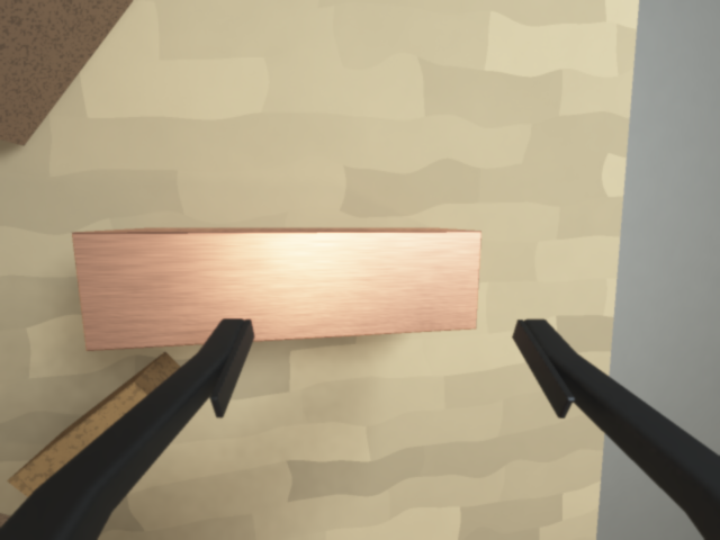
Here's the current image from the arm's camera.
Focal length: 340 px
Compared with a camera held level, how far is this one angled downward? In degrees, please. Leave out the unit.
77

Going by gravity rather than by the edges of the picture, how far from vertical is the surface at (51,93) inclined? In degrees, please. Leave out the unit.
0

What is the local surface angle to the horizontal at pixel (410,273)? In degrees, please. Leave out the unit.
0

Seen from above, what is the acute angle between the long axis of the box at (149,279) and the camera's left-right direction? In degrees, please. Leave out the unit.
0

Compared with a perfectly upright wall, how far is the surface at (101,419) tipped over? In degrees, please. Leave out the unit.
89

